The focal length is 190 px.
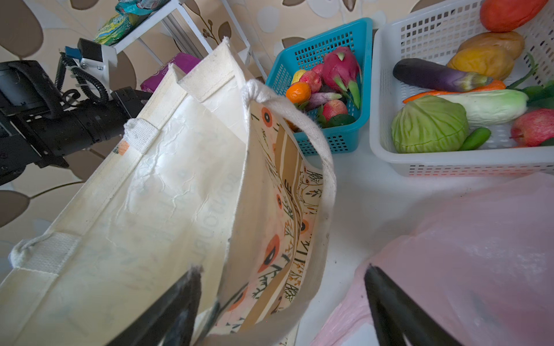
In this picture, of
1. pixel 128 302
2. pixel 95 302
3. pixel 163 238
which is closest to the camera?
pixel 95 302

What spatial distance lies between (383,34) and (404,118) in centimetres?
22.8

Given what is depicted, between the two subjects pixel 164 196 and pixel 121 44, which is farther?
pixel 121 44

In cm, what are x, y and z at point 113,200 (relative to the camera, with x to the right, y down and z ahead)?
(-21.7, 3.9, 24.7)

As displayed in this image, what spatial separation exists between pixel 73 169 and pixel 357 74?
78.8 centimetres

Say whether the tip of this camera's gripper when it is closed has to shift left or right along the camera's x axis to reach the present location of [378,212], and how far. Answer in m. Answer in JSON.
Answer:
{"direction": "right", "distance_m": 0.160}

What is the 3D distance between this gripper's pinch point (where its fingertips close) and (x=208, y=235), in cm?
27.3

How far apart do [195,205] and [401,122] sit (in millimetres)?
354

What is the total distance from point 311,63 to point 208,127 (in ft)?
1.39

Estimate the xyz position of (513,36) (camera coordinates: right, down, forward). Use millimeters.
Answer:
(387, -209, 326)

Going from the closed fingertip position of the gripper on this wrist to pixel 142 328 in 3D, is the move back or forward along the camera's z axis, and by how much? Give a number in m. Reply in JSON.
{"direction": "back", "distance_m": 0.030}

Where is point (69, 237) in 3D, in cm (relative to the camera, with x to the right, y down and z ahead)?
(-22.8, 6.9, 20.6)

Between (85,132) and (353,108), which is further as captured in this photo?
(353,108)

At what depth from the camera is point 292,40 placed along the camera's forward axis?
1.929 ft

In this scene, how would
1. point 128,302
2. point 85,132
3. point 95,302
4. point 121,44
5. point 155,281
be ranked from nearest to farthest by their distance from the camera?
1. point 95,302
2. point 128,302
3. point 155,281
4. point 85,132
5. point 121,44

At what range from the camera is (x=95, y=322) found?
19.2 cm

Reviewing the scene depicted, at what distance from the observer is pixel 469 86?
30.0cm

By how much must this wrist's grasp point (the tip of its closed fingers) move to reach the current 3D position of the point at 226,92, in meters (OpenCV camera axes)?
(-0.067, -0.135, 0.136)

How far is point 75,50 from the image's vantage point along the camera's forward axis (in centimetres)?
29.1

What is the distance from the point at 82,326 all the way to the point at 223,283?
21.1 centimetres

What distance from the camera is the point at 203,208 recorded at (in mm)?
332

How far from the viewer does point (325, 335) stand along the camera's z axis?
262mm

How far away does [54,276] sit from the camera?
0.601 ft

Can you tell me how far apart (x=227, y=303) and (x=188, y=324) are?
0.02 m

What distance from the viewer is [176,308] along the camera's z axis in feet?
0.27

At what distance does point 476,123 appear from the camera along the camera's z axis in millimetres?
301

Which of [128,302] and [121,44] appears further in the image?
[121,44]
